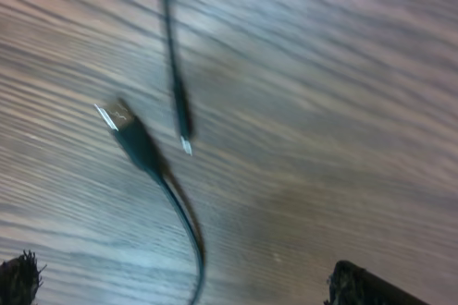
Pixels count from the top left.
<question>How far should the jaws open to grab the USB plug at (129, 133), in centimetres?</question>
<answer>1.6 cm</answer>
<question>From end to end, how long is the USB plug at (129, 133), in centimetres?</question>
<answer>4.9 cm</answer>
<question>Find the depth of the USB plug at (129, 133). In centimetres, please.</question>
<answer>15.9 cm</answer>
